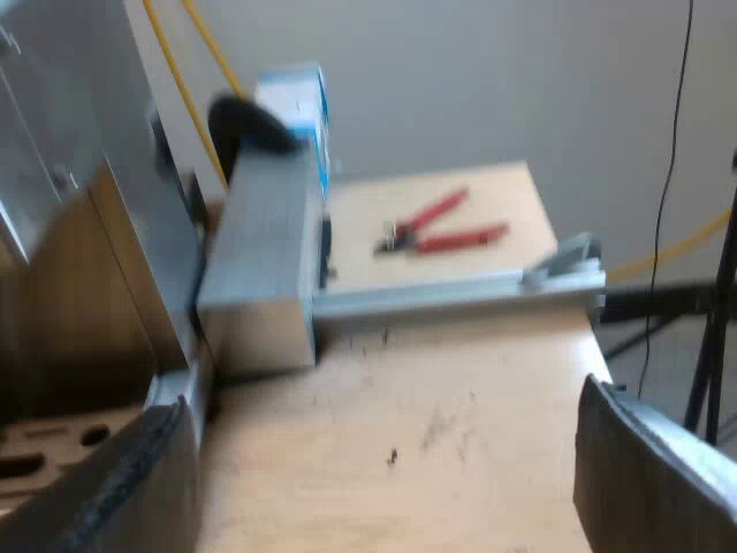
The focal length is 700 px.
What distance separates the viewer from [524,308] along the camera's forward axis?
1.938 ft

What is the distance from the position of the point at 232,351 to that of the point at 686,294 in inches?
48.59

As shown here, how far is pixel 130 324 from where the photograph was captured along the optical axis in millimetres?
485

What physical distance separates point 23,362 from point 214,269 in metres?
0.15

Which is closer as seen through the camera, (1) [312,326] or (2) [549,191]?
(1) [312,326]

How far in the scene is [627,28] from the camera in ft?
3.83

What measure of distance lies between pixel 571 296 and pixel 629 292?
3.334ft

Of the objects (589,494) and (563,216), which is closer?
(589,494)

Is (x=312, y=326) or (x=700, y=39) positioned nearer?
(x=312, y=326)

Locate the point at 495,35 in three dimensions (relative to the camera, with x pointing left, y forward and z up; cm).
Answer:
(-19.4, 117.5, 42.2)

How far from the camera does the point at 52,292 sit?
1.535 ft

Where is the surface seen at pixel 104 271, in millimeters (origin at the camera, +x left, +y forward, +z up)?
(180, 465, 12)

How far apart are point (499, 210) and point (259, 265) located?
29.0cm

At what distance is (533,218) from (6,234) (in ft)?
1.67

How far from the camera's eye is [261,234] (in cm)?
60.1

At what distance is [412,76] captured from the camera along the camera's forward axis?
121.8cm

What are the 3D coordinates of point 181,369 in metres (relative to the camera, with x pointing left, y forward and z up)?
(0.142, 0.507, -0.058)

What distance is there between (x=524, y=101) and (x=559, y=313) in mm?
748

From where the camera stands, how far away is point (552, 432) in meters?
0.49

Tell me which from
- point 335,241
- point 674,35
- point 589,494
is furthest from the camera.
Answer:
point 674,35

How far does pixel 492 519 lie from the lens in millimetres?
442

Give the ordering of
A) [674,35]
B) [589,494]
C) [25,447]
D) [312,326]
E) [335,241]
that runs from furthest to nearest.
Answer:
[674,35] > [335,241] > [312,326] > [25,447] > [589,494]

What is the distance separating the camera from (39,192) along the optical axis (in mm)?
351
